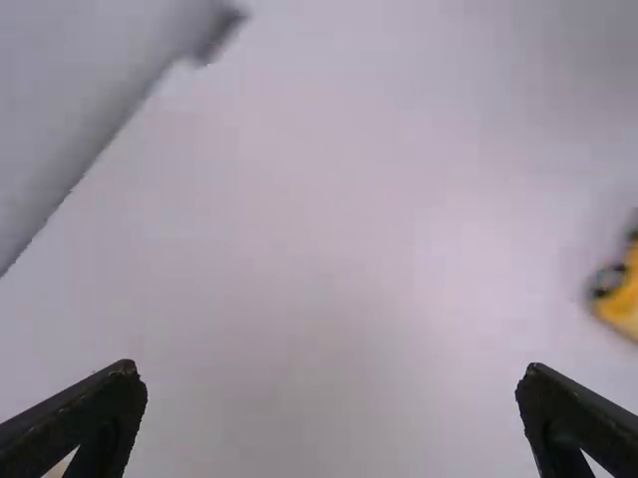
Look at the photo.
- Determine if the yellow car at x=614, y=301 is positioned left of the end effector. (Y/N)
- N
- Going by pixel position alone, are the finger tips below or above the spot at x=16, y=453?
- above
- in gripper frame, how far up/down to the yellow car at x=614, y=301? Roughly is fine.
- down 0.07 m
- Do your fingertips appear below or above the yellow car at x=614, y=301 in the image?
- below
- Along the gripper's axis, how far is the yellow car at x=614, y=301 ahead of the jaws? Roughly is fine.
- roughly 0.13 m
